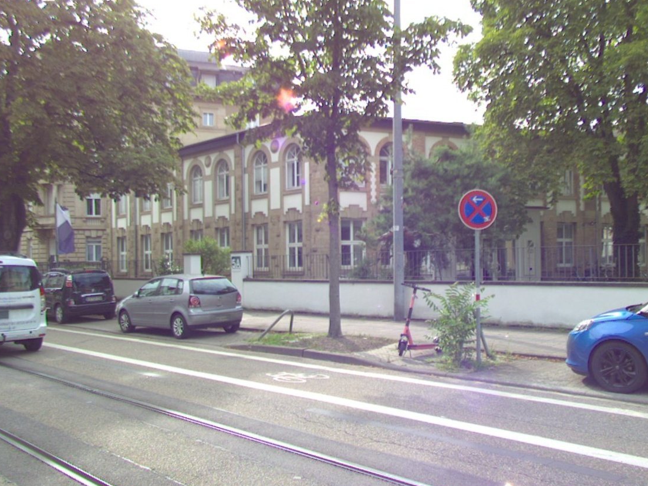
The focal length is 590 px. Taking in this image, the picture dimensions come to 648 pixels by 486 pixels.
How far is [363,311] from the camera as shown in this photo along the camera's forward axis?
1591cm

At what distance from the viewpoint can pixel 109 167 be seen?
73.1 ft

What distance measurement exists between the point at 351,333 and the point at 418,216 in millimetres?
7505

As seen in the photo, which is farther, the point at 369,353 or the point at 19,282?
the point at 19,282

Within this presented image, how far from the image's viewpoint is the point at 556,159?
66.3 feet

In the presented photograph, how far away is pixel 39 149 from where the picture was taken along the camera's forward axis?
69.6ft

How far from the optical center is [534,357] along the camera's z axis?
9369mm

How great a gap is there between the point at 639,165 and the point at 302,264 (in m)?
14.1

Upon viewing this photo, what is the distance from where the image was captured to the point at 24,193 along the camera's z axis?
76.4 ft

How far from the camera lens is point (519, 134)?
2385cm

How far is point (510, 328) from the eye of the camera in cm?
1262

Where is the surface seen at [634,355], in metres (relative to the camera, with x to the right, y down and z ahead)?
(3.71, 1.31, 6.80)

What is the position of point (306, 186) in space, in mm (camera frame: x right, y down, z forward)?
(-790, -2468, 26542)

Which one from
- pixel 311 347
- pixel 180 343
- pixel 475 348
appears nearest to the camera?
pixel 475 348

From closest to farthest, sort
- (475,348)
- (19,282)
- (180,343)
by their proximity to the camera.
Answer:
1. (475,348)
2. (19,282)
3. (180,343)

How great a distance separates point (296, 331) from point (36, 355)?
536 centimetres

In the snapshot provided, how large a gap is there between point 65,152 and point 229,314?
10.3 m

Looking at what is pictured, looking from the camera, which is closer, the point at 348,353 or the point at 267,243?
the point at 348,353

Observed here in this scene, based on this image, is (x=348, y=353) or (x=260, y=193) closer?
(x=348, y=353)

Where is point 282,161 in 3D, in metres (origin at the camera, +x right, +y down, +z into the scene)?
(-1.94, -3.72, 27.76)

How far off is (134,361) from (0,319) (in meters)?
2.14

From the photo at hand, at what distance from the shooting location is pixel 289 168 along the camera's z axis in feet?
92.0

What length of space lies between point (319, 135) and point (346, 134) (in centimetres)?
56
